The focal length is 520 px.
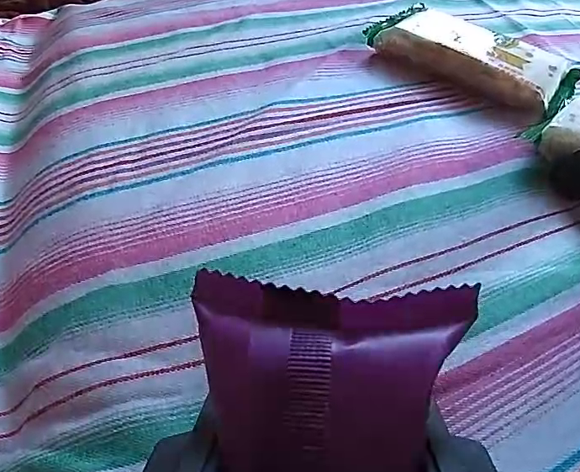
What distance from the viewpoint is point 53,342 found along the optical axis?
14.0cm

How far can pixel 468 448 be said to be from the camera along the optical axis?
0.088 metres

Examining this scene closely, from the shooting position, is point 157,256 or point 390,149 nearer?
point 157,256

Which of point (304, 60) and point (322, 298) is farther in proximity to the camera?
point (304, 60)

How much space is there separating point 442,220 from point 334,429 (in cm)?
10.8

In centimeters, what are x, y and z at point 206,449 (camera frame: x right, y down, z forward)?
(-1.6, 3.9, 9.0)

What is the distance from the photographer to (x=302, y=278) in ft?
0.508

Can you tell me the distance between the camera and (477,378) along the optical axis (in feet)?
0.425

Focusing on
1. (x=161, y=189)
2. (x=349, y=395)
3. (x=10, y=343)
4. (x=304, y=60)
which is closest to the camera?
(x=349, y=395)

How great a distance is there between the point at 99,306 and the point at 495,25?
0.302 metres

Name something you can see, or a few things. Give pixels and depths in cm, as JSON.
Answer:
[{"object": "purple packet", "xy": [323, 395], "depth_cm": 8.5}, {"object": "striped tablecloth", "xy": [129, 176], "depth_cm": 19.1}]

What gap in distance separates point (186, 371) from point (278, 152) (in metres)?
0.099

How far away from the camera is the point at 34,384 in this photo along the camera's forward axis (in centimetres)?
13.2

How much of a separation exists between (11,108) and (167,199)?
145 mm

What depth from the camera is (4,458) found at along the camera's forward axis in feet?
0.388

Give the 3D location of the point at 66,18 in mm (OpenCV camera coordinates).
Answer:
(-160, -155, 322)

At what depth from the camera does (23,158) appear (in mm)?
216

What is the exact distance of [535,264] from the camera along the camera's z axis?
6.27 inches
